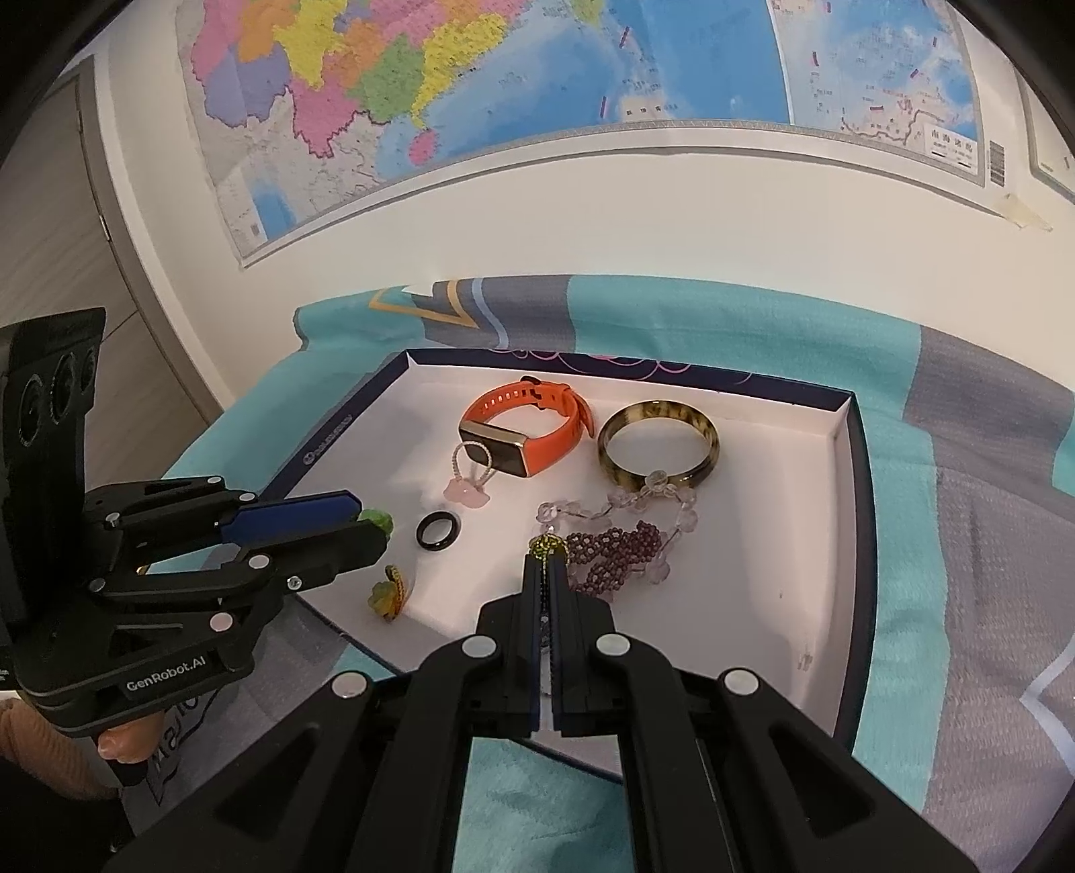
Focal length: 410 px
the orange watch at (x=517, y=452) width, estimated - 0.067 meters
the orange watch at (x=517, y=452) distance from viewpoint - 0.199 meters
